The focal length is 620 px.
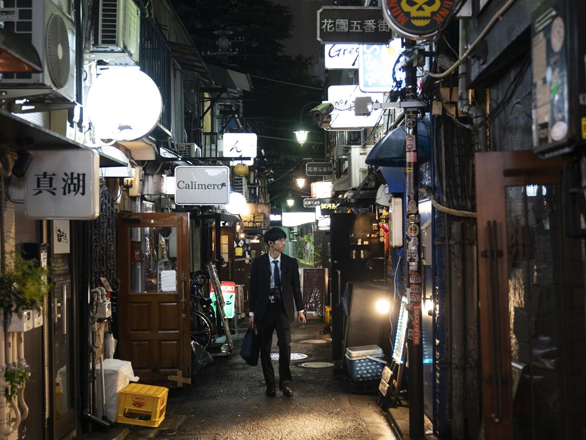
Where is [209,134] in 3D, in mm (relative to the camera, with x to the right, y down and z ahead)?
(-2848, -2917, 20989)

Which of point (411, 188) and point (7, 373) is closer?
point (7, 373)

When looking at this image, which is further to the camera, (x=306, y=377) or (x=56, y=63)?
(x=306, y=377)

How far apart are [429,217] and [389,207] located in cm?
467

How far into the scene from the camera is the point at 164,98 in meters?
15.2

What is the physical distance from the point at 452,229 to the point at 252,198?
36.5m

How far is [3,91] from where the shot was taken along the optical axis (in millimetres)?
6190

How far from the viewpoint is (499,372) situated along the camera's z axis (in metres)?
5.22

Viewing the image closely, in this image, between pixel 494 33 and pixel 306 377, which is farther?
pixel 306 377

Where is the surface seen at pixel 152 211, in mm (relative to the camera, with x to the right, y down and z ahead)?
(-3469, -217, 15200)

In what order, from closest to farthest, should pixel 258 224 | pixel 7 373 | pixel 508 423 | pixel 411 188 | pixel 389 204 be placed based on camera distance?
pixel 508 423, pixel 7 373, pixel 411 188, pixel 389 204, pixel 258 224

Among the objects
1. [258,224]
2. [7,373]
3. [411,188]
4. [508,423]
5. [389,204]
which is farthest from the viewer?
[258,224]

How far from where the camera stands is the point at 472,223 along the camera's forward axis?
795 cm

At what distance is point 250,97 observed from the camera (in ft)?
123

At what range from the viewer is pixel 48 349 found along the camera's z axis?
25.8 ft

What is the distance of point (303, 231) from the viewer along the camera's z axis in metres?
62.2

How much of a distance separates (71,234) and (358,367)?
5484mm

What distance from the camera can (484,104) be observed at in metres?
7.37

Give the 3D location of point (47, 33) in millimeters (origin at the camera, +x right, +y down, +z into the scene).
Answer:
(-2579, -1957, 6421)

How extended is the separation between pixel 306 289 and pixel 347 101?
8.19m

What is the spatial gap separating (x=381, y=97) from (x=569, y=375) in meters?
9.50

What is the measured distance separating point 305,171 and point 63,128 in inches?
774

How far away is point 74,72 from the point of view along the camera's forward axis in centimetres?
799
